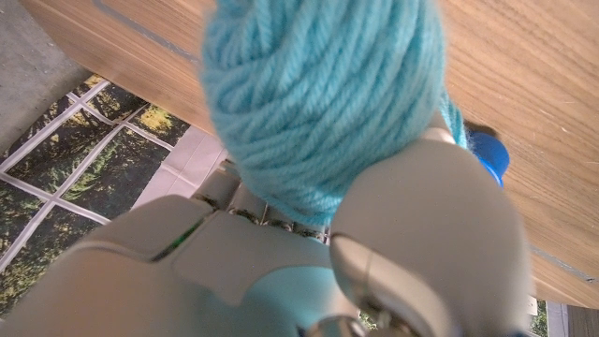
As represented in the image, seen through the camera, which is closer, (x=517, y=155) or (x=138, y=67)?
(x=517, y=155)

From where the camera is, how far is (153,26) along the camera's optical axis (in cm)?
31.7

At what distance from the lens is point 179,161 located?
0.532 m

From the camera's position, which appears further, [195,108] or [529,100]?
[195,108]

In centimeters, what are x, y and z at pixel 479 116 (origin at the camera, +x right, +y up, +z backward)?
(20.0, 6.2, -23.6)

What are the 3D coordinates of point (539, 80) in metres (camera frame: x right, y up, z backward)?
(0.211, 0.079, -0.187)

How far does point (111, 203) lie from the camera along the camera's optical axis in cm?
46.7

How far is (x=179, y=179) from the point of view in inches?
20.54

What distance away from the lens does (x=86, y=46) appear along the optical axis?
1.435 ft

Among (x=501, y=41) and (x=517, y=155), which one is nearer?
(x=501, y=41)

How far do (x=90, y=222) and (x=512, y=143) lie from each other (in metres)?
0.747

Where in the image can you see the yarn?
[318, 94]

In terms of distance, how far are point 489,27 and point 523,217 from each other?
33.3cm

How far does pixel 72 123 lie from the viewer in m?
0.499

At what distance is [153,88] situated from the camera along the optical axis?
477mm

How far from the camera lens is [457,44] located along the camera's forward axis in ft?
0.615

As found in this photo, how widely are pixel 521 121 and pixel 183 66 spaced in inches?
19.11

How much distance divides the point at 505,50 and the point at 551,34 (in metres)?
0.025
